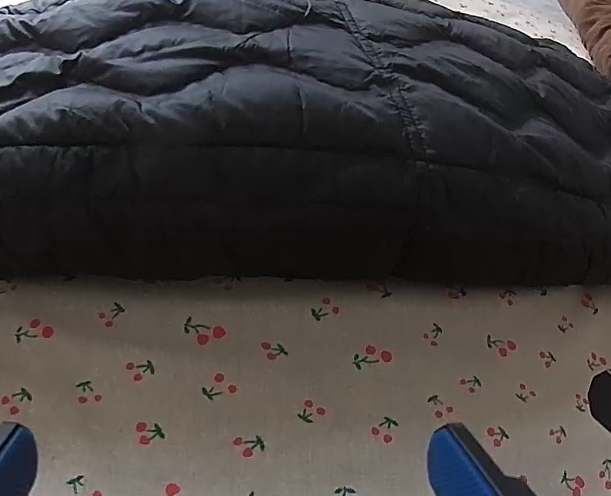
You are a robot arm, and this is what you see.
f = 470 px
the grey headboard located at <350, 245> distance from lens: no grey headboard in view
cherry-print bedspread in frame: true
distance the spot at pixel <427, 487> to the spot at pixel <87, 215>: 7.5 inches
